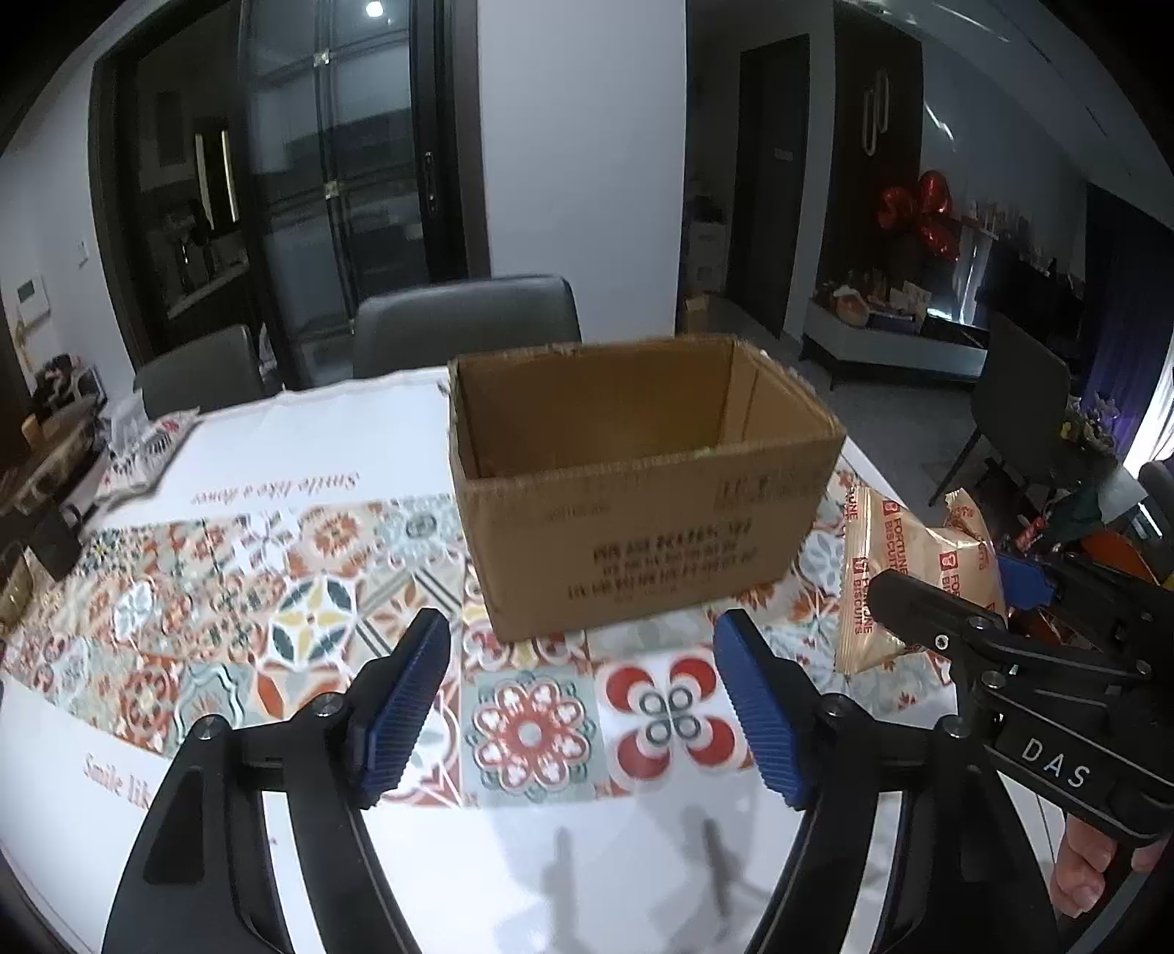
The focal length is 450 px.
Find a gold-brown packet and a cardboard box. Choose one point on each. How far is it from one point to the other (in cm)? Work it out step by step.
Gold-brown packet: pixel (952, 558), depth ≈ 12.3 cm
Cardboard box: pixel (625, 481), depth ≈ 21.8 cm
Gap in the image plane ≈ 11.8 cm
Depth gap = 21.8 - 12.3 = 9.5 cm
Total distance = √(gap in the image plane² + depth gap²) = √(11.8² + 9.5²) = 15.1 cm
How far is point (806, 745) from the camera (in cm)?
6.8
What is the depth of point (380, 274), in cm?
125.2
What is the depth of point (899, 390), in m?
2.15
